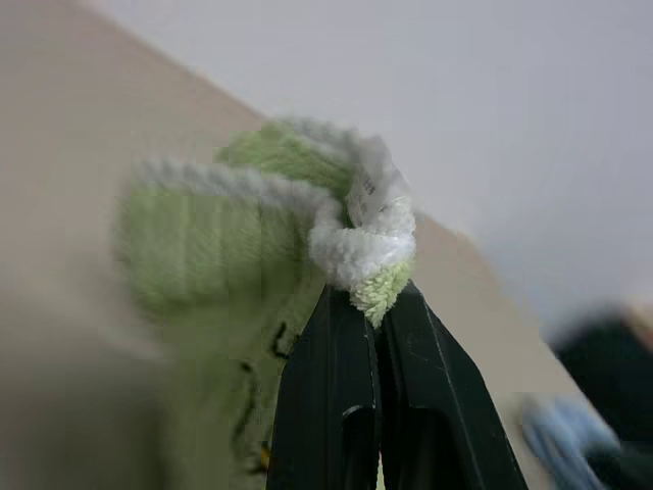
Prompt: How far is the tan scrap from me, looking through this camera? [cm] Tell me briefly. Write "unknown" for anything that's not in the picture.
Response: unknown

Prompt: Where in the image can you see the pinched white edging? Write "unknown" for anything that's not in the picture.
Response: (362, 246)

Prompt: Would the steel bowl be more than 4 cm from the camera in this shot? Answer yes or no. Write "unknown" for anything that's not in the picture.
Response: unknown

